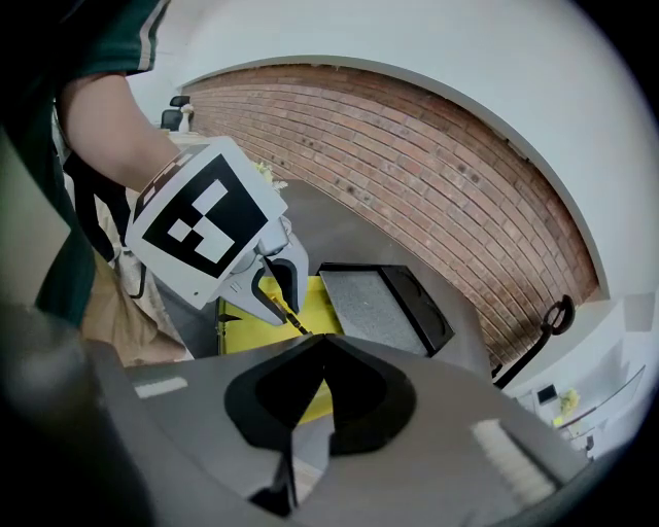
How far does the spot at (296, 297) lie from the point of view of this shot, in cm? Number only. 19.1
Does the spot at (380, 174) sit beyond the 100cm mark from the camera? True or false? False.
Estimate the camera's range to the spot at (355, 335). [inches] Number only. 7.8
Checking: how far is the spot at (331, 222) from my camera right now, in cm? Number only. 58.4
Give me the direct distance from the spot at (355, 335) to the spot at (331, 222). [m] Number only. 0.457
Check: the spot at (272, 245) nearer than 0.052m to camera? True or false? False.
